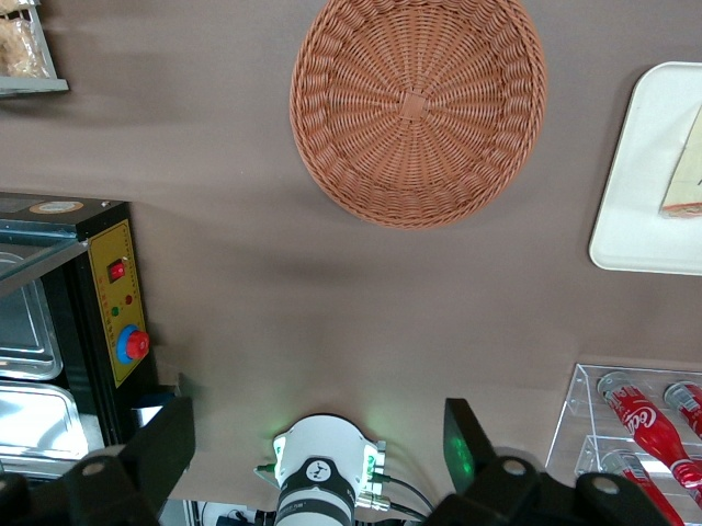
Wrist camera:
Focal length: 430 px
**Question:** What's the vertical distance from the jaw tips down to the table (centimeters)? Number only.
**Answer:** 45.4

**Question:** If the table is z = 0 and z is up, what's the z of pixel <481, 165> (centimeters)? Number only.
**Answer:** 2.4

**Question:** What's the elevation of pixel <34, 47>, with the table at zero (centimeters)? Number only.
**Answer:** 3.7

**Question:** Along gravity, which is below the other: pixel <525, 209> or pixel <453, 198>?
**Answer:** pixel <525, 209>

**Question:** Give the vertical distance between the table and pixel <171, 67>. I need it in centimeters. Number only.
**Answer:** 0.0

